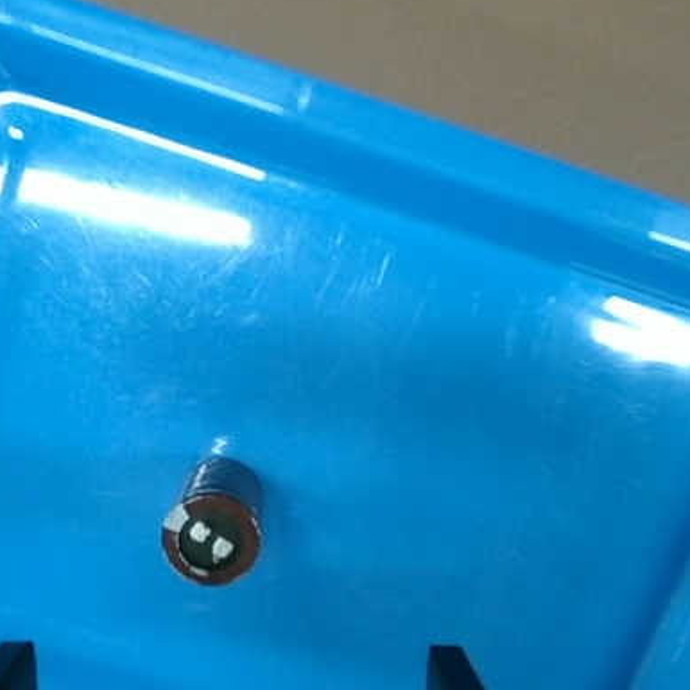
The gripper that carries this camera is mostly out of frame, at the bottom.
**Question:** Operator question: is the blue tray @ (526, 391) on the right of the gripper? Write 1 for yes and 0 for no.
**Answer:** 1

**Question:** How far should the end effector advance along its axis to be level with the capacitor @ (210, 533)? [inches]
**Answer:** 2.0 inches

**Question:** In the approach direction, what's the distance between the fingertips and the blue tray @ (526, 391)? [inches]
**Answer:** 3.4 inches

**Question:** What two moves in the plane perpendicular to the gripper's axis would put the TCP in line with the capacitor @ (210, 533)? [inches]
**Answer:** left 0.4 inches, then up 1.0 inches

